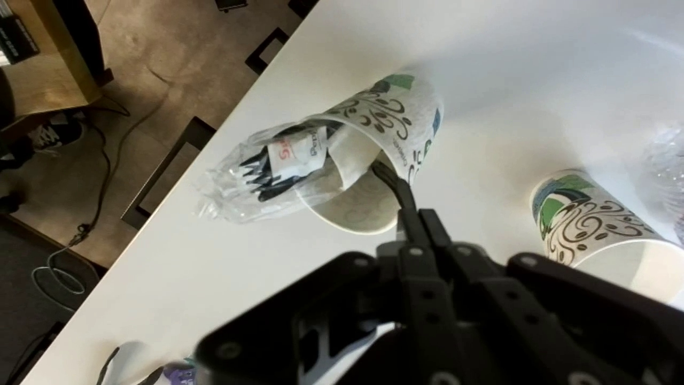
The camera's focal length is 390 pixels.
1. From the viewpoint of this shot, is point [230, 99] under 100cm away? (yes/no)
no
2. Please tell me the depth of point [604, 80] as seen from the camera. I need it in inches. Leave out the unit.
12.5
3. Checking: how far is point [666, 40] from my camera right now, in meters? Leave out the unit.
0.299
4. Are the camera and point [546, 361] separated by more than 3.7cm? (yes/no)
yes
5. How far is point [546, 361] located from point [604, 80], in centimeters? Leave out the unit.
32.4
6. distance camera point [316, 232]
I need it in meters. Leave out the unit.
0.428
